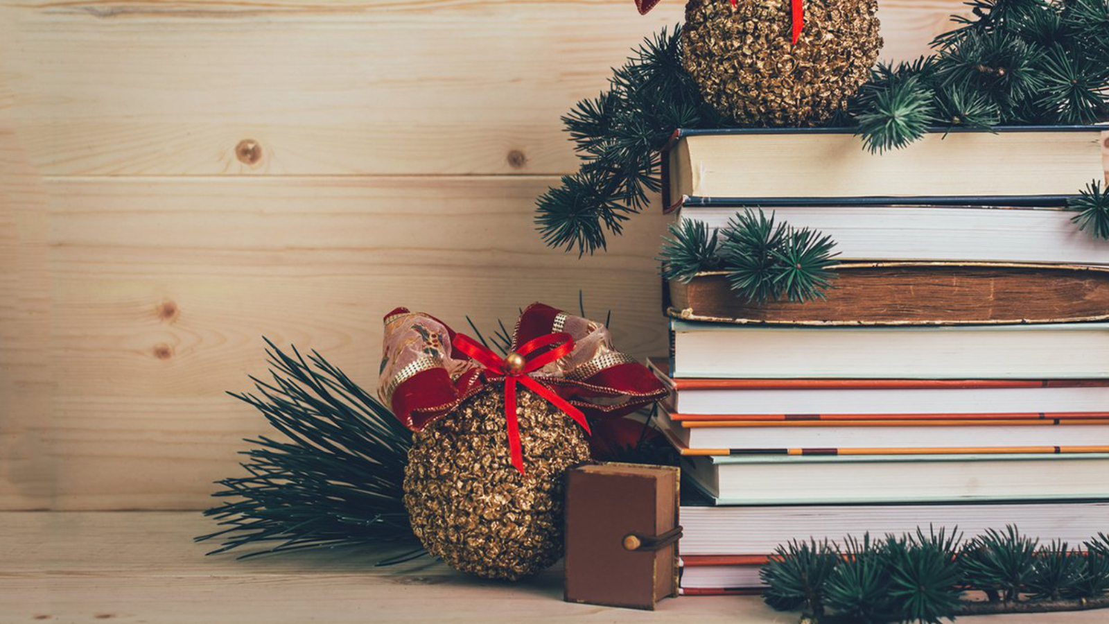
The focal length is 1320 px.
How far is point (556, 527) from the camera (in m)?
0.607
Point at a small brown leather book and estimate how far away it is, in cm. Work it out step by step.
Pixel: (621, 534)
Edge pixels: (618, 605), (624, 464)
Apparent span = √((624 - 618)² + (605 - 464)²) = 141 px
Real span ≈ 6.3 cm
Depth = focal length × real span / apparent span = 1320 × 6.3 / 141 = 59.0 cm
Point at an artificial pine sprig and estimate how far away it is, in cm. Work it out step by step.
Pixel: (622, 144)
Edge pixels: (560, 247), (680, 29)
Apparent span = √((680 - 560)² + (247 - 29)²) = 249 px
Real span ≈ 13.0 cm
Depth = focal length × real span / apparent span = 1320 × 13.0 / 249 = 68.9 cm
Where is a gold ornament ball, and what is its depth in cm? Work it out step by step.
Pixel: (491, 487)
Edge pixels: (456, 568), (531, 393)
Apparent span = √((531 - 456)² + (568 - 393)²) = 190 px
Real span ≈ 8.7 cm
Depth = focal length × real span / apparent span = 1320 × 8.7 / 190 = 60.4 cm
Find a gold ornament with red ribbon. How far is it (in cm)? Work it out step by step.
Pixel: (500, 430)
Edge pixels: (443, 559), (556, 310)
Apparent span = √((556 - 443)² + (559 - 310)²) = 273 px
Real span ≈ 12.7 cm
Depth = focal length × real span / apparent span = 1320 × 12.7 / 273 = 61.4 cm
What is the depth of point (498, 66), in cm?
77.7
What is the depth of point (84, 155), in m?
0.779
